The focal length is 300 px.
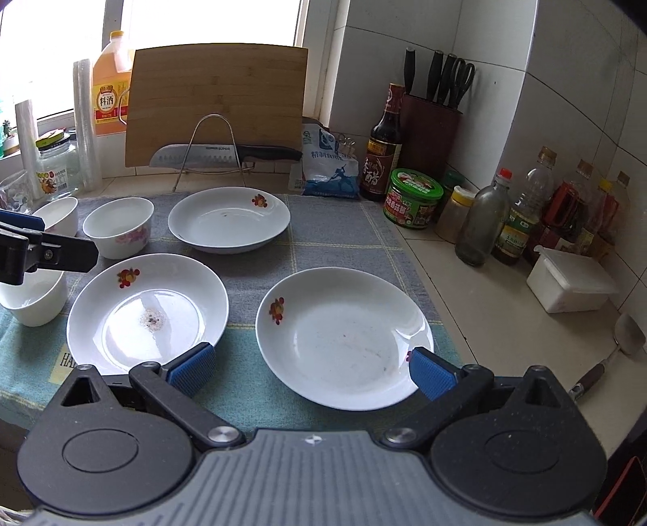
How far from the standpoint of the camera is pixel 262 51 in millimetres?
460

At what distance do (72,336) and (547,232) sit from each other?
2.492 ft

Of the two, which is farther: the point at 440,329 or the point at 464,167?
the point at 464,167

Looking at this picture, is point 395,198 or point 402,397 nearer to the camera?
point 402,397

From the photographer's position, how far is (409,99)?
492 millimetres

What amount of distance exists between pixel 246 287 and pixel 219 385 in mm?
136

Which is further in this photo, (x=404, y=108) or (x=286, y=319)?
(x=404, y=108)

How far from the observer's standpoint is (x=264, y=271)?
38.8cm

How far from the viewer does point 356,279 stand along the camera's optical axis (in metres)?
0.355

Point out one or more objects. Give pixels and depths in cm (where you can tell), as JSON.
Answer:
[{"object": "white box", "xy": [570, 279], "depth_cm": 36.5}, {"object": "knife block", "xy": [433, 117], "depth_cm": 49.7}, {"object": "spatula", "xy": [601, 366]}]

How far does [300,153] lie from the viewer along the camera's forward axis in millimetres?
545

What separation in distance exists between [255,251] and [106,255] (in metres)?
0.213

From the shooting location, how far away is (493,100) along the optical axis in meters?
0.407

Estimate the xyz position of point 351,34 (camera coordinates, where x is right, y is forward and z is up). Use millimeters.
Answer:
(76, 461, 489)

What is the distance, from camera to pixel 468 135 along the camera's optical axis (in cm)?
49.7

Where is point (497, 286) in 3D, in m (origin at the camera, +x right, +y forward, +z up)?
(0.308, 0.439, -0.016)

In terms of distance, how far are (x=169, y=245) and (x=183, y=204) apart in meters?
0.077

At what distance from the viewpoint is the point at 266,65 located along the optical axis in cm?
47.5
